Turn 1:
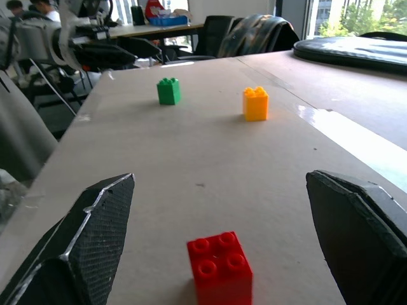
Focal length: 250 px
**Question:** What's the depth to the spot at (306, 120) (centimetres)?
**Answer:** roughly 34.5 cm

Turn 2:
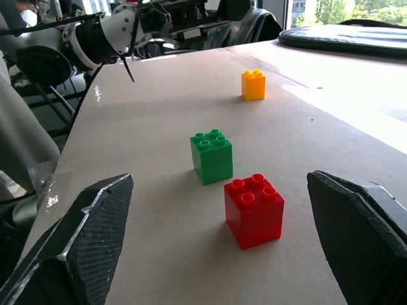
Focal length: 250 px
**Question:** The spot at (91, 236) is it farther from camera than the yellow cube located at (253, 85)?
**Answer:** no

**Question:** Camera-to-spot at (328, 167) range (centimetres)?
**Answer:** roughly 23.6 cm

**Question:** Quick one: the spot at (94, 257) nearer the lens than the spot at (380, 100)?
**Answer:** yes

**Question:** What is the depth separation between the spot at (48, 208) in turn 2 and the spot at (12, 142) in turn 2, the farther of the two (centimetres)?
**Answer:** roughly 43.8 cm

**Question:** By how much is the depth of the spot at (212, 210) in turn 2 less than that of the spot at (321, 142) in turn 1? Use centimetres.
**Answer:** 8.5 cm

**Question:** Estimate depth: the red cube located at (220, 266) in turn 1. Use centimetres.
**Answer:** roughly 13.3 cm

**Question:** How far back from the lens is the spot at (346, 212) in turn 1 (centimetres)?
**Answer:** roughly 7.2 cm

